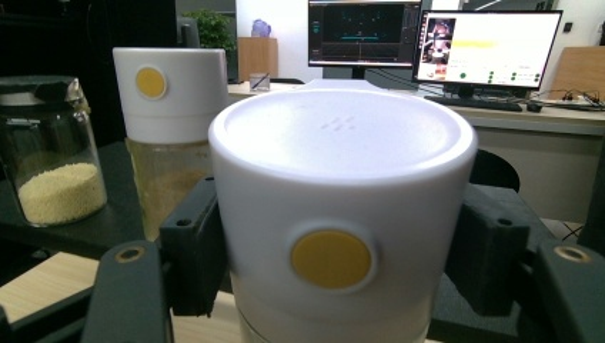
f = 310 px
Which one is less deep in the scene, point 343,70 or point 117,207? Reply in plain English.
Looks like point 117,207.
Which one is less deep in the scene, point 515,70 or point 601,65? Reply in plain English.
Looks like point 515,70.
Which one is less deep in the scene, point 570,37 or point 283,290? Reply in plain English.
Looks like point 283,290.
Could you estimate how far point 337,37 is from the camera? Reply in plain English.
Somewhere near 1.73 metres.
